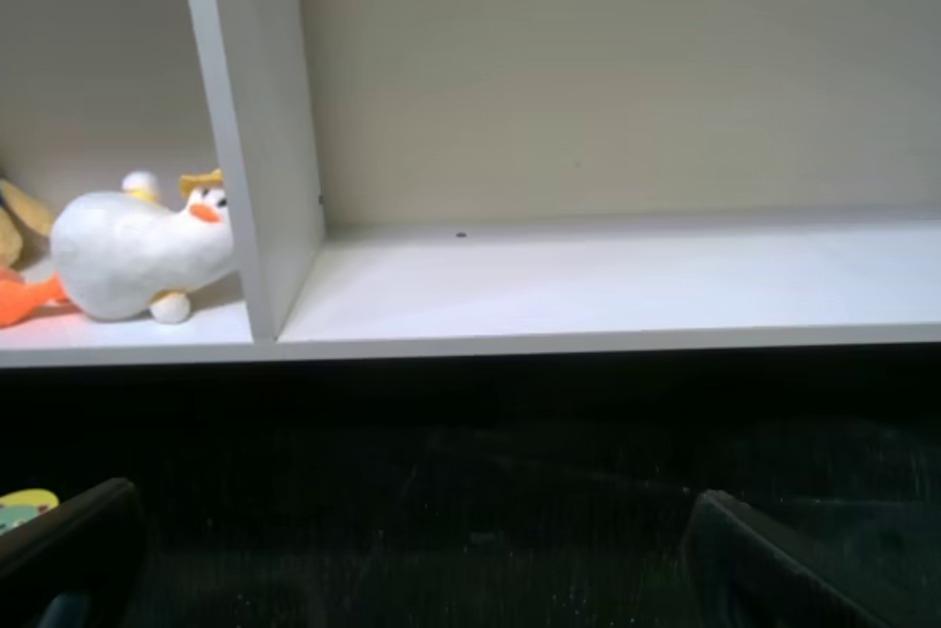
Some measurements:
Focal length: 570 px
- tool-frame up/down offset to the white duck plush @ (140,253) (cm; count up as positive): -5
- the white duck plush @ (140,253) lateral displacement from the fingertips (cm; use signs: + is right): -16
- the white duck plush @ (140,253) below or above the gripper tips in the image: above
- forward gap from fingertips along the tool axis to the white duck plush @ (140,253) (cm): 23
